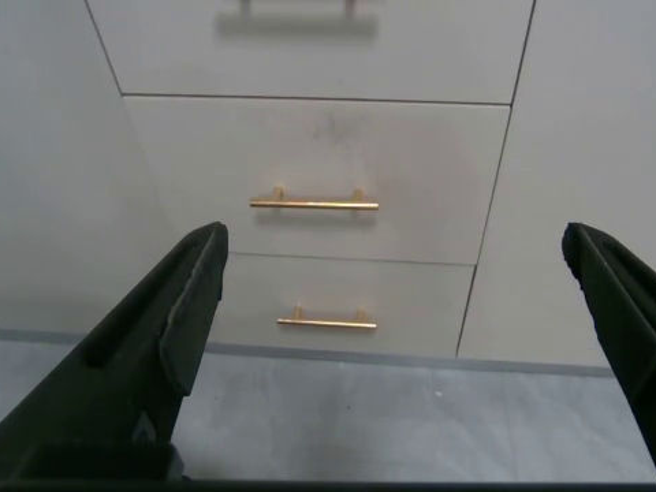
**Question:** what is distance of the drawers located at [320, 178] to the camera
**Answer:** 53.1 centimetres

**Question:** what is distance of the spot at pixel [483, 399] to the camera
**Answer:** 70.1 centimetres

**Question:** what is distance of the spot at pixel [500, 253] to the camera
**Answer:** 57.5 centimetres

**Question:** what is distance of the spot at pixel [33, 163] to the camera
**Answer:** 58.3 centimetres

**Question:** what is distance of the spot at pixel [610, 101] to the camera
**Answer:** 41.5 centimetres

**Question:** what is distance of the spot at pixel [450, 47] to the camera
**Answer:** 40.4 centimetres

